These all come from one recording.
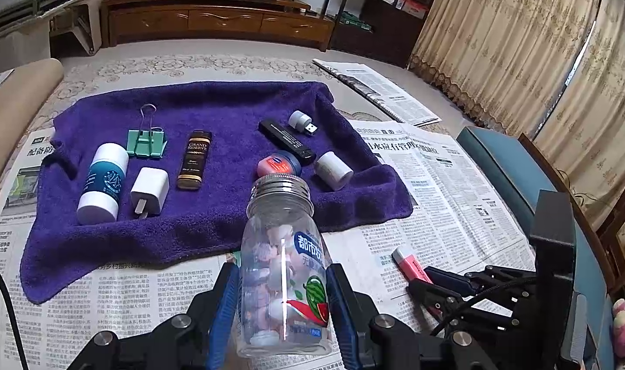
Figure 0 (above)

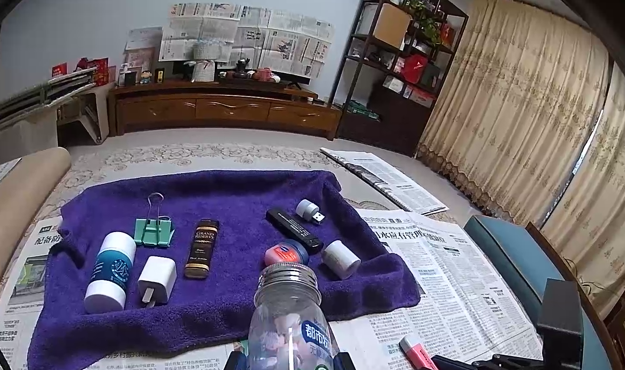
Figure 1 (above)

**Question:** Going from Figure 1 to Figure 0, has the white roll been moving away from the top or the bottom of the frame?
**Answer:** the bottom

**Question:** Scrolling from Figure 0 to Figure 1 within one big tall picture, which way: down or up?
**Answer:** up

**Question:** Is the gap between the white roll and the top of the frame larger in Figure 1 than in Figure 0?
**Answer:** yes

